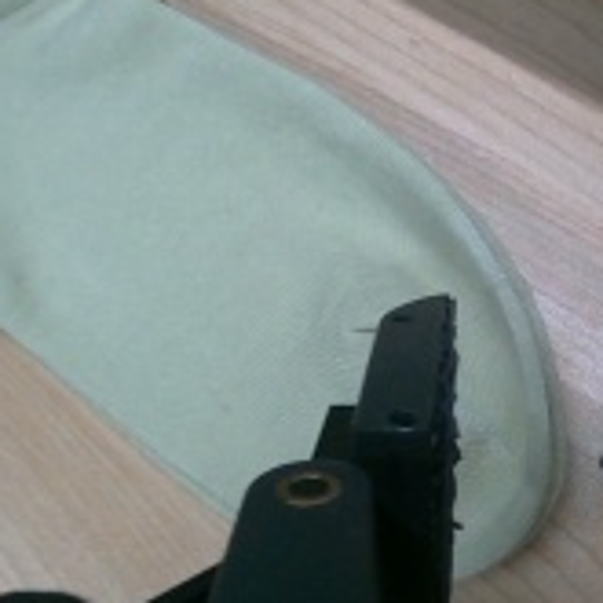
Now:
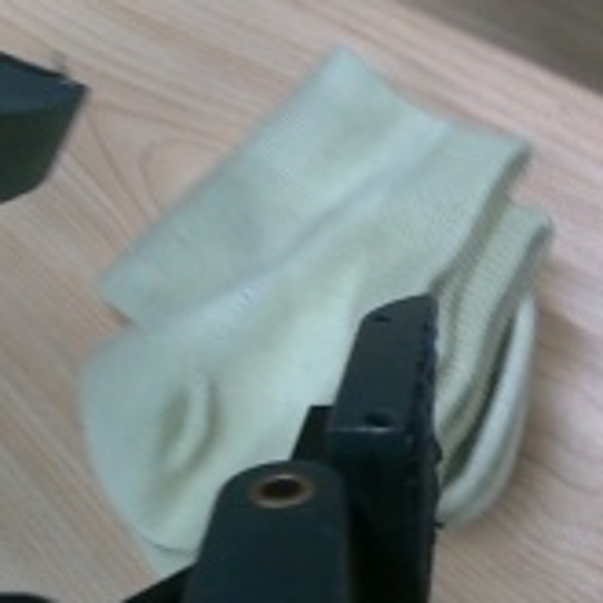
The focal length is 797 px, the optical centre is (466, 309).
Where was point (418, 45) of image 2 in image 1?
out of view
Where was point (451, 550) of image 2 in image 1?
hidden
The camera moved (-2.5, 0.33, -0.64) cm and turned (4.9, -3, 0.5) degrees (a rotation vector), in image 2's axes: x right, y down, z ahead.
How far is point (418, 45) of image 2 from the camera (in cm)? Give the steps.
In image 1: out of view, so can't triangulate
Estimated depth ≈ 20.1 cm
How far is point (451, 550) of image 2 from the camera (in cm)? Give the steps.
In image 1: hidden, so can't triangulate
Estimated depth ≈ 14.8 cm
